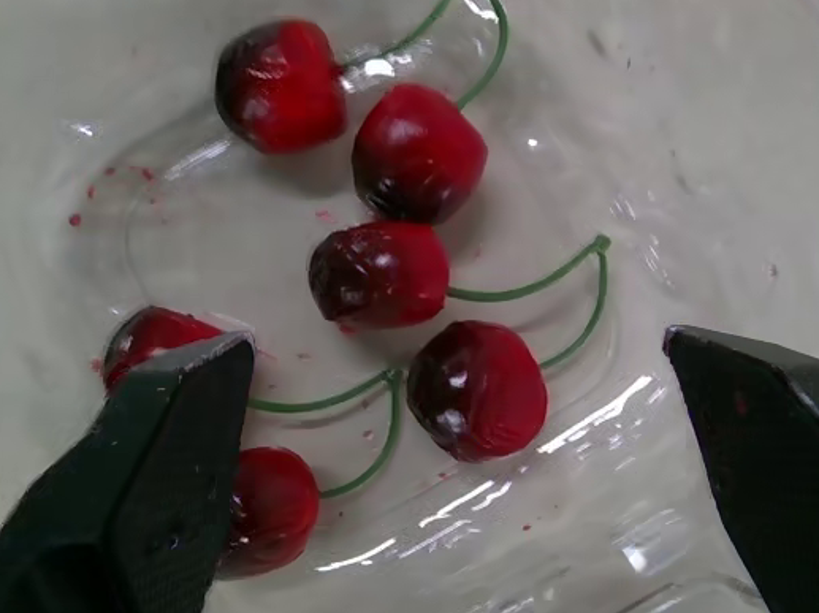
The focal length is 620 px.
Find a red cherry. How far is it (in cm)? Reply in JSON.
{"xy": [476, 384], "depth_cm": 13.4}
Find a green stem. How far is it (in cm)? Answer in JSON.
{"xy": [490, 296], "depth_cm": 15.6}
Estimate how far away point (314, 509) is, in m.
0.141
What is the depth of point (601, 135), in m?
0.155
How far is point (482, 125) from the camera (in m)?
0.157
